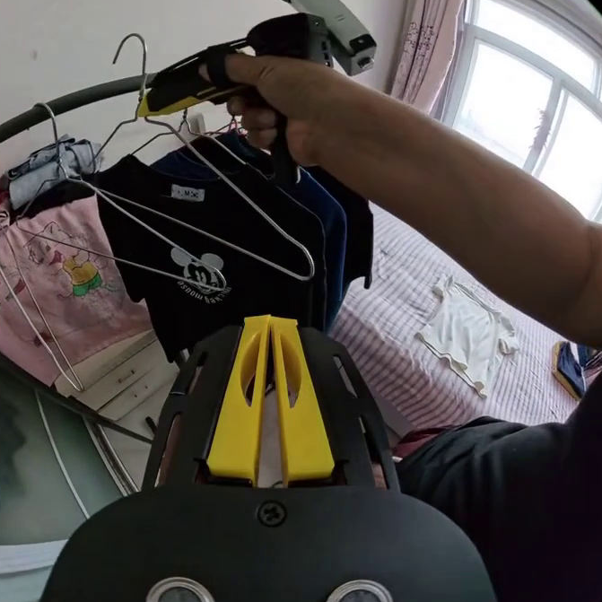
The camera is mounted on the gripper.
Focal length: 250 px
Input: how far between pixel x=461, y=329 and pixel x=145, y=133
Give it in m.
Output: about 2.14 m
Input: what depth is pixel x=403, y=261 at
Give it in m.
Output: about 1.64 m
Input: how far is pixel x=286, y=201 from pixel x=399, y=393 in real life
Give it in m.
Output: about 1.15 m
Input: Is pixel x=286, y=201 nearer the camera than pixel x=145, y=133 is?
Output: yep
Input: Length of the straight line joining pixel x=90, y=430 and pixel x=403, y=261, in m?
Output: about 2.57 m
